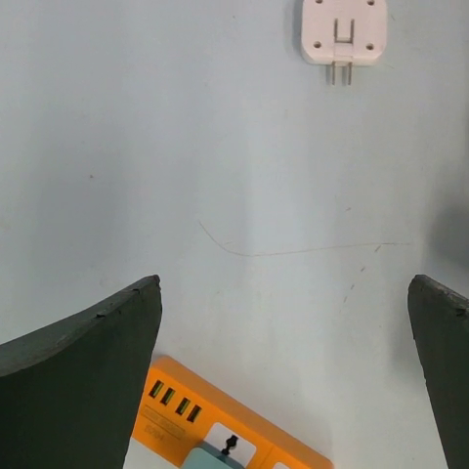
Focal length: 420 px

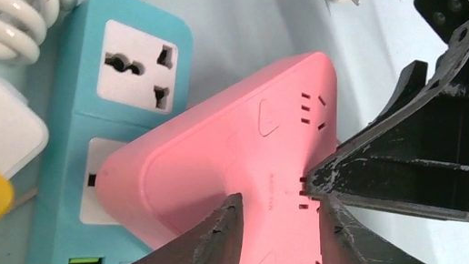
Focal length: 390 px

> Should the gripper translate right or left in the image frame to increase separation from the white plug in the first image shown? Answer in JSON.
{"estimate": "left"}
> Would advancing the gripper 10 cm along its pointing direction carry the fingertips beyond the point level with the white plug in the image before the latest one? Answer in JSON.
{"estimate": false}
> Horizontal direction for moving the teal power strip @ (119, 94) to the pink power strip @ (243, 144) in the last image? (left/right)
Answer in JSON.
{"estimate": "right"}
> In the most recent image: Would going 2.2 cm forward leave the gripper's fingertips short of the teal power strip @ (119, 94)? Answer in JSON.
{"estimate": true}
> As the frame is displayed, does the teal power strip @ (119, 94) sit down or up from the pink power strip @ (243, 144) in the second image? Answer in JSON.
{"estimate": "up"}
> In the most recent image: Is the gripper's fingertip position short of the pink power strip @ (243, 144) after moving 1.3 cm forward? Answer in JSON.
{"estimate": true}
